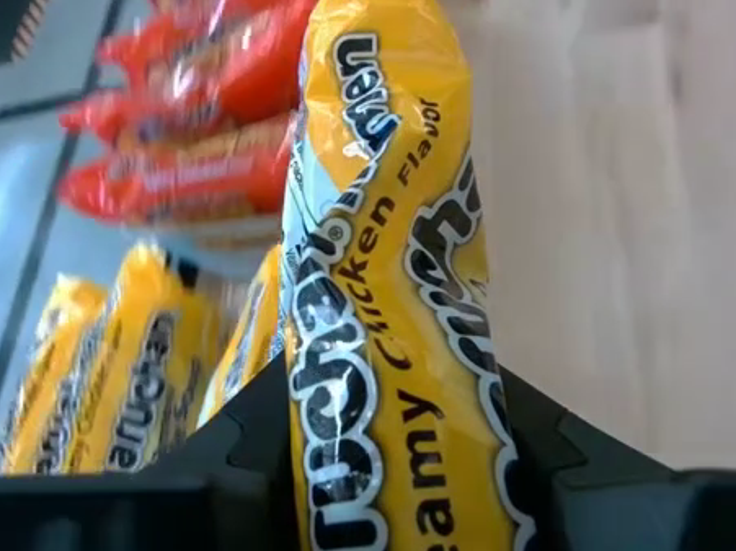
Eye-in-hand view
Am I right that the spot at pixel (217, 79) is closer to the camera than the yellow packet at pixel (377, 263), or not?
no
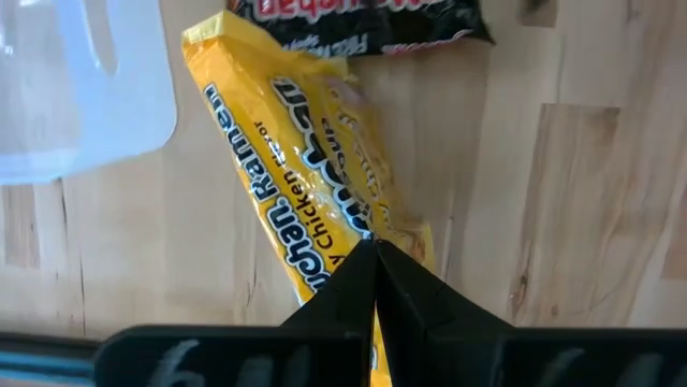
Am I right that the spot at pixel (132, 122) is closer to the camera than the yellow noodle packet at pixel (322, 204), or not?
no
